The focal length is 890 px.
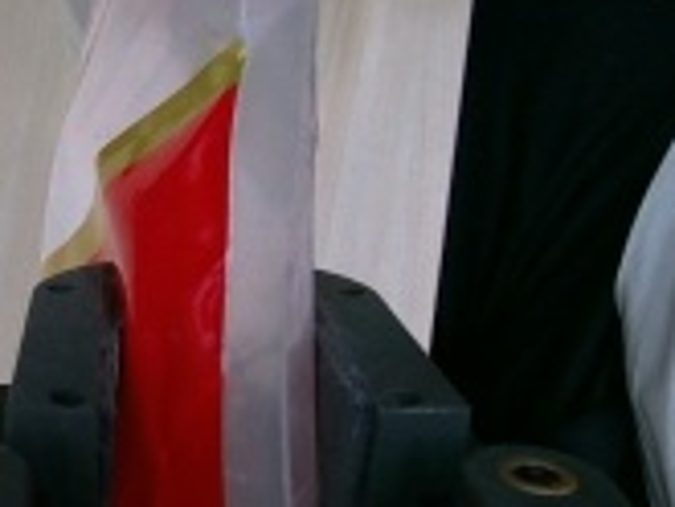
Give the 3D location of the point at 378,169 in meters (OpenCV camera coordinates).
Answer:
(0.014, -0.031, 0.358)

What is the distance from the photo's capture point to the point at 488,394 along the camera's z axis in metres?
0.433

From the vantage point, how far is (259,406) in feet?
0.307

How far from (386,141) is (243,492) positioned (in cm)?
27.9

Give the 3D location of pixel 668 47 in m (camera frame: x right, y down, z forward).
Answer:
(0.155, -0.098, 0.487)

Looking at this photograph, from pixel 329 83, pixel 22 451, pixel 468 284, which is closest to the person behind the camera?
pixel 22 451

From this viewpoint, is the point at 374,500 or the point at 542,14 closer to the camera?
the point at 374,500

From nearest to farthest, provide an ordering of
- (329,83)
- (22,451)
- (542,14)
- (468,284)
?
(22,451), (329,83), (468,284), (542,14)

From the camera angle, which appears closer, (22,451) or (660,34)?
(22,451)

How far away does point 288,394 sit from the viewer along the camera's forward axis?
95 mm

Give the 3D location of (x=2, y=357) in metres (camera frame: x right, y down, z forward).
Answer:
(-0.122, 0.037, 0.307)

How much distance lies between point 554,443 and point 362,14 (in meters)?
0.190

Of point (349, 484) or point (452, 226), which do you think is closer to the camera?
point (349, 484)

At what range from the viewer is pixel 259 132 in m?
0.099

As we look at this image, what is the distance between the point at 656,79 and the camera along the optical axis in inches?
18.75

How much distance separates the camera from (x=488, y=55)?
46.9 centimetres

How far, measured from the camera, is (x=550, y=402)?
0.409 meters

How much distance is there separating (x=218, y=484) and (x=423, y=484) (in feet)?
0.070

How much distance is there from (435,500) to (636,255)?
0.358 metres

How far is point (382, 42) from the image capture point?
1.218 ft

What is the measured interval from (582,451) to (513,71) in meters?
0.188

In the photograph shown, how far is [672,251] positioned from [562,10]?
0.472 ft

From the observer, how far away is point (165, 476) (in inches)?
3.62
